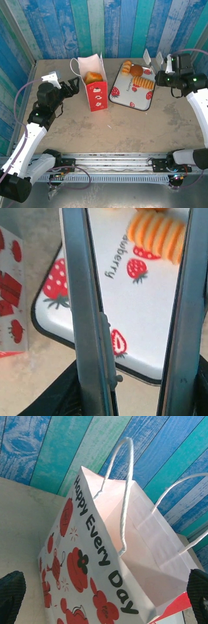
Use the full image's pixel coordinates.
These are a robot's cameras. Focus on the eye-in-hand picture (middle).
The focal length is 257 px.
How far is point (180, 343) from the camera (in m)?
0.081
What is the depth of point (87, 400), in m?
0.075
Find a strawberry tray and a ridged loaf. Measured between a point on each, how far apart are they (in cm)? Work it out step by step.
Strawberry tray: pixel (145, 320), depth ≈ 39.1 cm
Ridged loaf: pixel (158, 235), depth ≈ 38.1 cm
Difference across the image ≈ 12.9 cm
Depth difference = 39.1 − 38.1 = 1.0 cm
Total distance = √(difference across the image² + depth difference²) = √(12.9² + 1.0²) = 12.9 cm
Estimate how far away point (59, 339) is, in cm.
40.2
